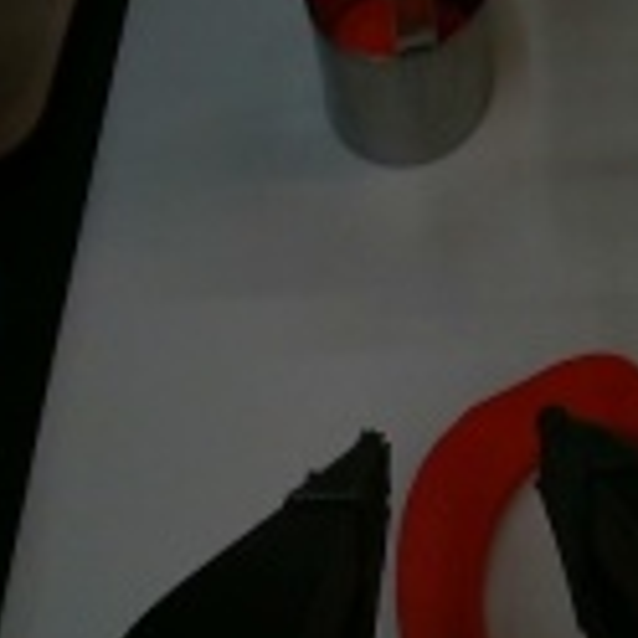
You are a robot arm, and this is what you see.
[request] Which is at a greater distance from the camera, the white cutting board @ (234, 285) or the spot at pixel (578, 547)?
[reply] My answer is the white cutting board @ (234, 285).
[request] depth of the spot at pixel (234, 285)
[reply] Its depth is about 277mm.
[request] Where along the depth axis is the spot at pixel (120, 316), counting from the camera?
[reply] Close to 282mm.
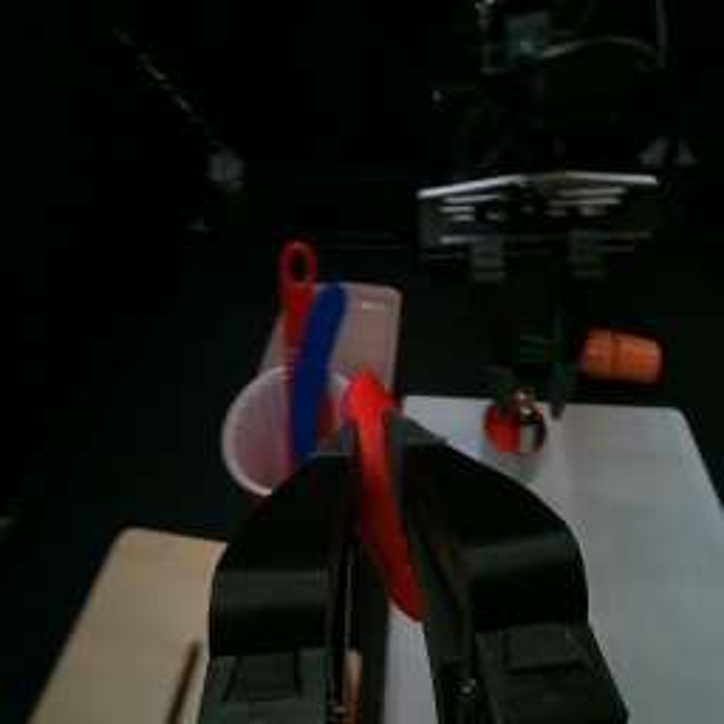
[request] Which is at a greater distance from the camera, the spot at pixel (451, 453) or the spot at pixel (383, 632)?
[reply] My answer is the spot at pixel (383, 632).
[request] depth of the spot at pixel (261, 657)
[reply] Its depth is about 70mm.
[request] Where along the depth axis is the spot at pixel (216, 258), counting from the camera?
[reply] Close to 763mm.
